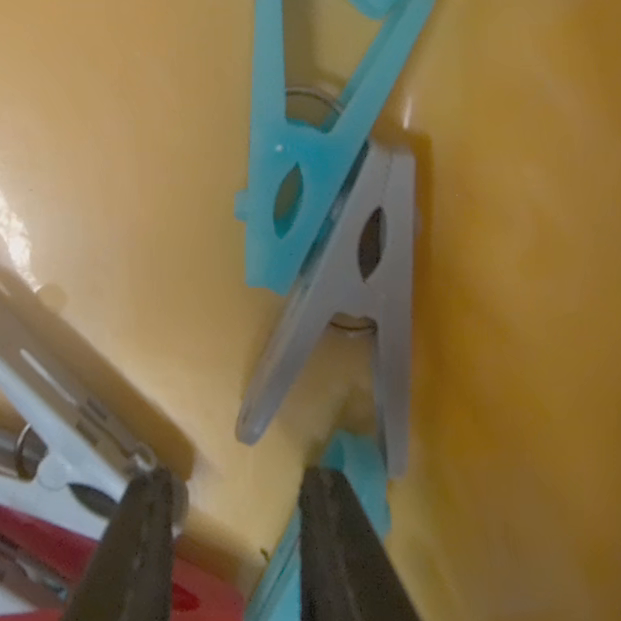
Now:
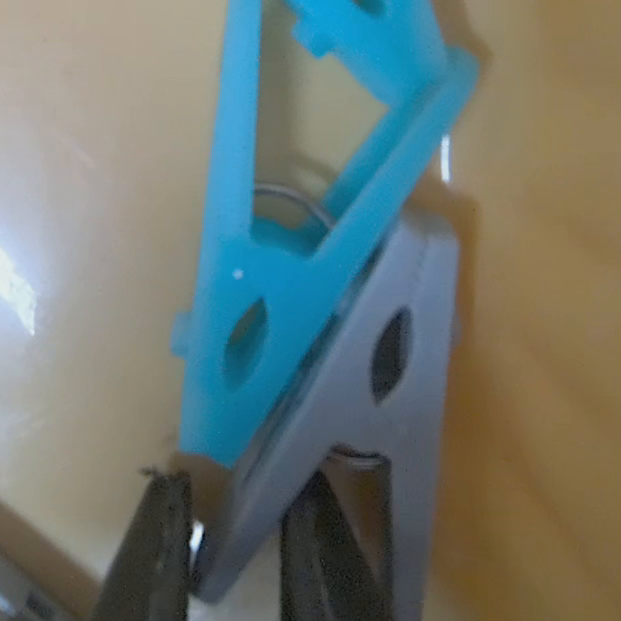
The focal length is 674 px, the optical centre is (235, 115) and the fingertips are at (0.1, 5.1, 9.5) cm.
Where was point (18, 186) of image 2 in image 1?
[100, 85]
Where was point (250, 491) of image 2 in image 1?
[282, 340]
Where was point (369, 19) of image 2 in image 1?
out of view
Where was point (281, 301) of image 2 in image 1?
[311, 166]
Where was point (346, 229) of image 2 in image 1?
[351, 112]
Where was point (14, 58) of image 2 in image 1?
out of view
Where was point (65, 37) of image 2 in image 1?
out of view
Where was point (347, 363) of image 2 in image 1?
[341, 250]
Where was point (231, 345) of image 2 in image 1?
[277, 203]
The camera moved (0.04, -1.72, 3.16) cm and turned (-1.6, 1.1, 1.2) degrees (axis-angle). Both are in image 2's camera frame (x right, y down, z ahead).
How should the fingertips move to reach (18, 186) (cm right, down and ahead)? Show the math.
Same point in image 1: (100, 85)
Lens distortion: small
Corrected for the turn = (100, 85) rotated by (1.6, -1.1, -1.2) degrees = (85, 69)
Parallax in y = 69 - 186 = -117 px
Pixels from centre = 69 - 115 = -46 px
Depth = (focal length * move down - pixels from centre * move ahead) / parallax = (674 * (-1.72) - (-46) * 3.16) / (-117) = (-1159.28 - (-145.36)) / (-117) = -1013.92 / (-117) = 8.7 cm
Right of the camera = (x - centre x) * depth / focal length = (18 - 235) * 8.7 / 674 = -2.8 cm
Down from the camera = (y - centre y) * depth / focal length = (186 - 115) * 8.7 / 674 = 0.9 cm
From the fingertips = (right, down, depth) - fingertips = (-2.8, 0.9, 8.7) - (0.1, 5.1, 9.5) = (-2.9, -4.2, -0.8) cm
Between the fingers? no
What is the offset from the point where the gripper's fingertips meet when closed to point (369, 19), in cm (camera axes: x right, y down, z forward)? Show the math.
Same point in image 1: out of view, so can't triangulate
Estimated depth: about 7.8 cm
Right of the camera = (x - centre x) * depth / focal length = (369 - 235) * 7.8 / 674 = 1.6 cm
Down from the camera = (y - centre y) * depth / focal length = (19 - 115) * 7.8 / 674 = -1.1 cm
From the fingertips = (right, down, depth) - fingertips = (1.6, -1.1, 7.8) - (0.1, 5.1, 9.5) = (1.5, -6.2, -1.7) cm
Between the fingers? no
